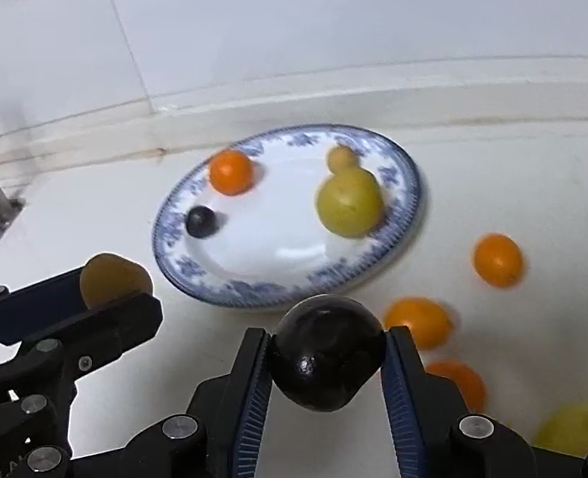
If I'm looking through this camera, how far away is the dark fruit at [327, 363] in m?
0.108 m
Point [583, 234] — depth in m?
0.284 m
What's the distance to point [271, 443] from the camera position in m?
0.234 m
